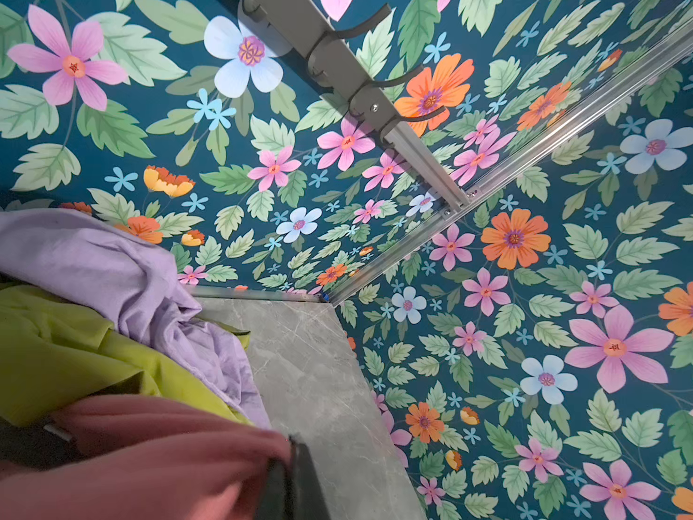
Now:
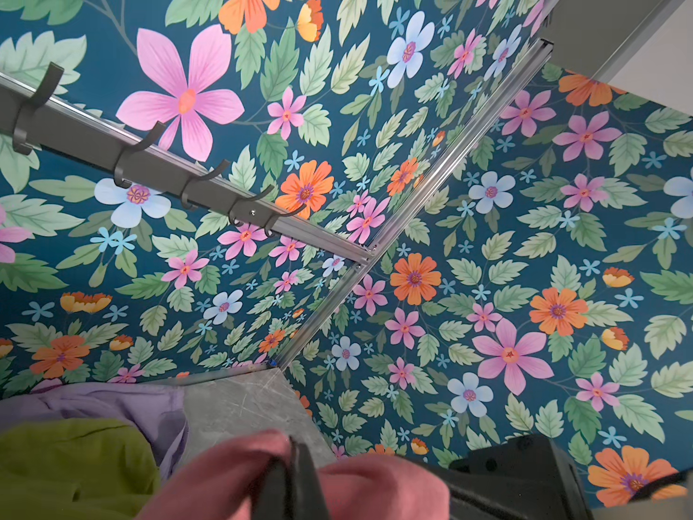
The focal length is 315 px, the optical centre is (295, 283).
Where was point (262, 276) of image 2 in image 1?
[346, 199]
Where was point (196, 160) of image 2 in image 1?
[329, 16]
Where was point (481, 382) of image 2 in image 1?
[566, 368]
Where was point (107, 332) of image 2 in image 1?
[182, 223]
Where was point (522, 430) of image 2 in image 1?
[603, 430]
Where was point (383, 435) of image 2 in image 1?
[431, 396]
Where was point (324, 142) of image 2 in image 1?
[482, 29]
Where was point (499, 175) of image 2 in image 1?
[675, 125]
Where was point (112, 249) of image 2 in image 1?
[207, 122]
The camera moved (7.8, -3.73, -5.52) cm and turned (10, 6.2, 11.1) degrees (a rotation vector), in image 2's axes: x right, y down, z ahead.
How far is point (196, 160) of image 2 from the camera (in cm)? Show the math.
Same point in image 1: (329, 16)
Lens distortion: small, but non-square pixels can throw off triangulation
Estimated depth ≈ 38.7 cm
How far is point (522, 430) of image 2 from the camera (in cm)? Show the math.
Same point in image 1: (603, 430)
Lens distortion: small, but non-square pixels can throw off triangulation
Estimated depth ≈ 63.4 cm
